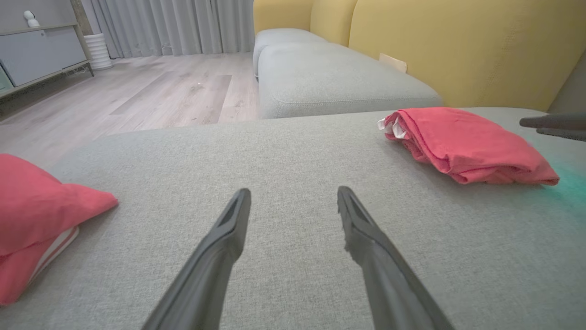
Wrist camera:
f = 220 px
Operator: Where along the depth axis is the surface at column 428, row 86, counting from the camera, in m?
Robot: The surface at column 428, row 86 sits about 0.731 meters away.
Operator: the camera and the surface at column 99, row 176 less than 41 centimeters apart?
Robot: Yes.
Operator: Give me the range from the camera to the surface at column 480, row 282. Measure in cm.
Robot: The surface at column 480, row 282 sits about 17.1 centimeters away.
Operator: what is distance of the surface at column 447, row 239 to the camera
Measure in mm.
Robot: Approximately 198 millimeters.
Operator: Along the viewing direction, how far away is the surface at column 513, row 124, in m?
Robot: I'd say 0.400 meters.
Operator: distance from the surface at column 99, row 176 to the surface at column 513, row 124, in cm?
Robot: About 68.2 centimeters.
